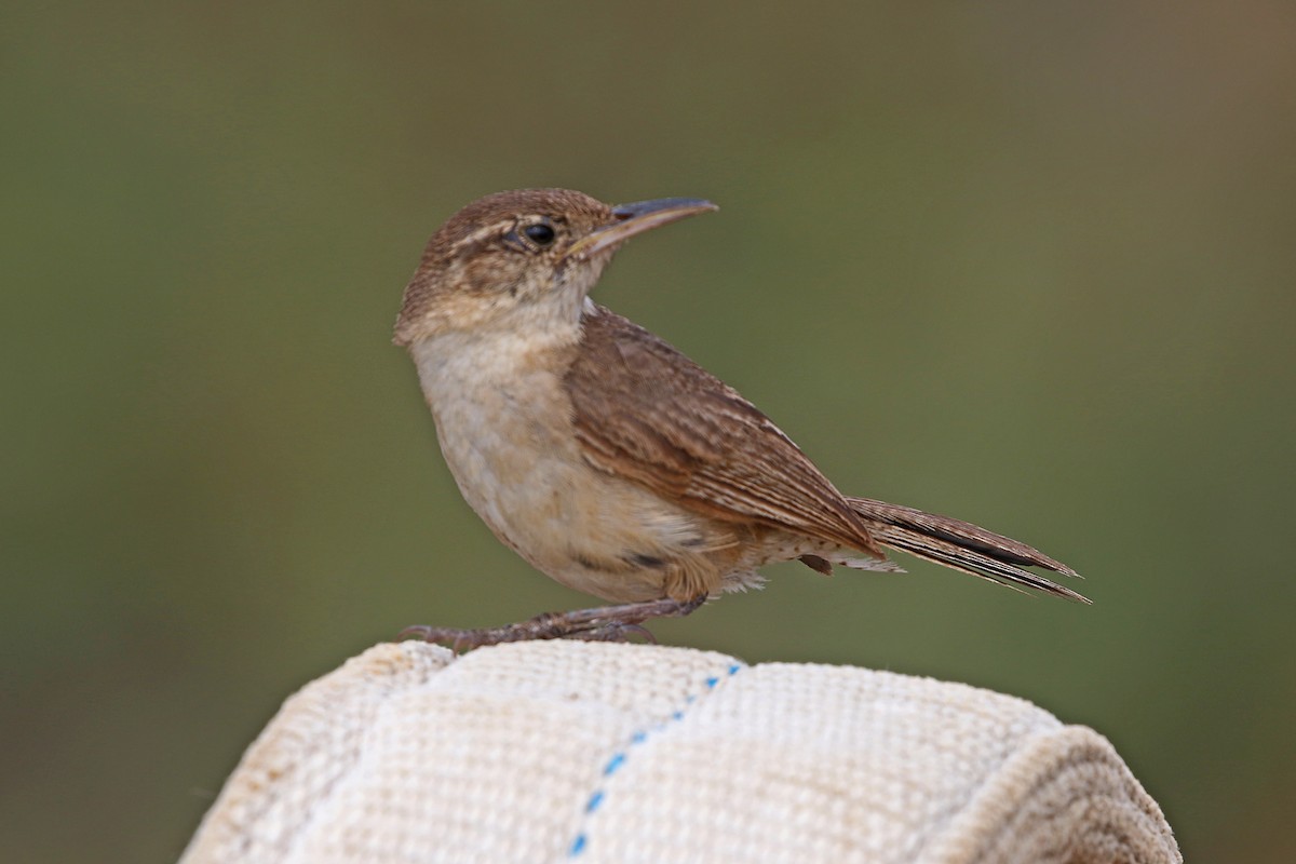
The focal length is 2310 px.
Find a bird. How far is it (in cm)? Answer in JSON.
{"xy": [626, 433], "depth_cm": 27.8}
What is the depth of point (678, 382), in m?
0.286
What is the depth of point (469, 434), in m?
0.273
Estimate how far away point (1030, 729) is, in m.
0.214
